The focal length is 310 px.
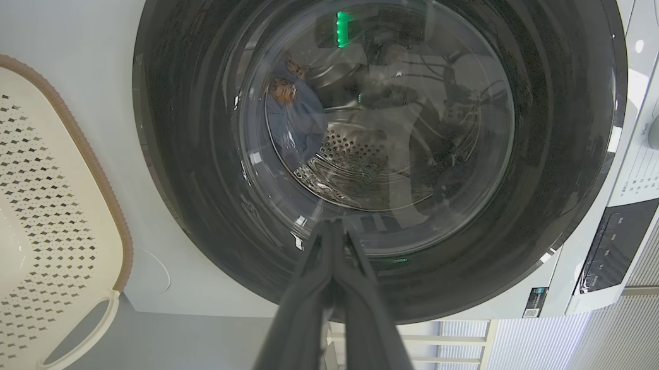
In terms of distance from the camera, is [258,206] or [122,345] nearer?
[258,206]

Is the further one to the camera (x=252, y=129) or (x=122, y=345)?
(x=122, y=345)

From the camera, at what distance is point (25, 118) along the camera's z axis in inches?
12.61

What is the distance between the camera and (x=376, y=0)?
0.261m

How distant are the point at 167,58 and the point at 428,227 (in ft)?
1.064

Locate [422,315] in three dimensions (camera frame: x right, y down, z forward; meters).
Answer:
(0.112, 0.158, 0.374)

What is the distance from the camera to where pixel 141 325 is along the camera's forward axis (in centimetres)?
58.3

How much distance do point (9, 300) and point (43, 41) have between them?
0.299 metres

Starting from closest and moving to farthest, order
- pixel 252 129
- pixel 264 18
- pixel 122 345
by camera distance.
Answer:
pixel 264 18, pixel 252 129, pixel 122 345

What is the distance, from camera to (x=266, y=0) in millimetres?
254

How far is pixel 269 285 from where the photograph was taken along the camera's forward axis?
1.258 ft

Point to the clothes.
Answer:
(295, 111)

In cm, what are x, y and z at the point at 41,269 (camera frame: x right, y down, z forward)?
(-36.4, 10.7, 39.2)

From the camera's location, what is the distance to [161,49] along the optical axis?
0.267 metres

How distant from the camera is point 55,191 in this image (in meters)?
0.369

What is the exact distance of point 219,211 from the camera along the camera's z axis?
34.8cm

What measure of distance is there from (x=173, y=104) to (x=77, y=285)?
26.3 centimetres

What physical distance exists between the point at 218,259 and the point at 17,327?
0.711 ft
